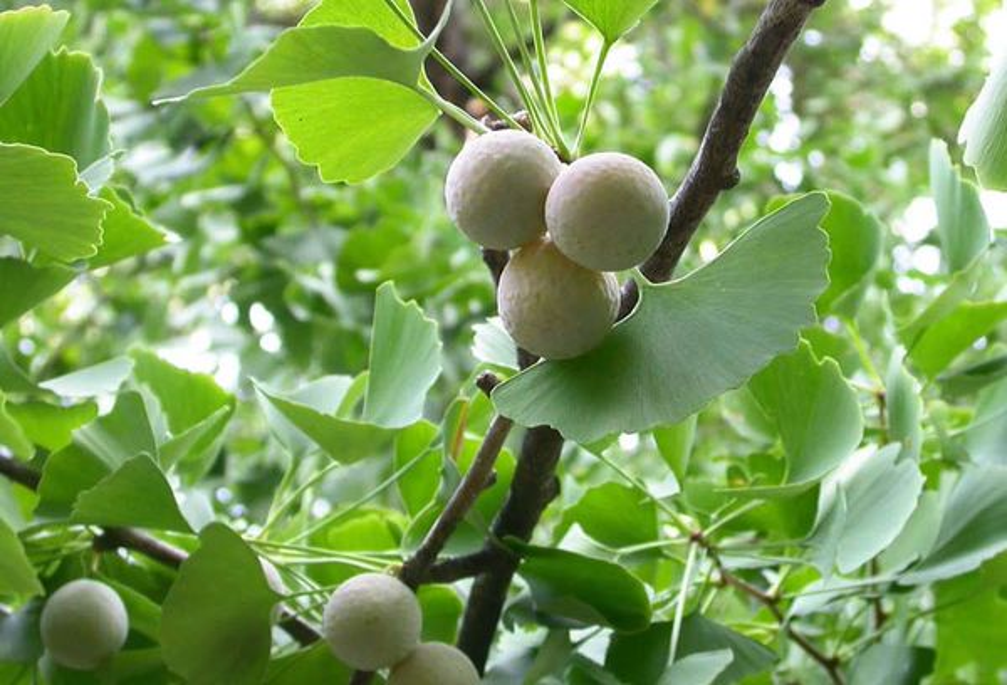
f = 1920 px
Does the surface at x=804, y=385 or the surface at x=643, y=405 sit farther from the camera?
the surface at x=804, y=385
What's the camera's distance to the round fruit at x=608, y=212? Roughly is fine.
372 mm
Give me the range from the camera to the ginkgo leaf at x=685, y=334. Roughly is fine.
395 mm
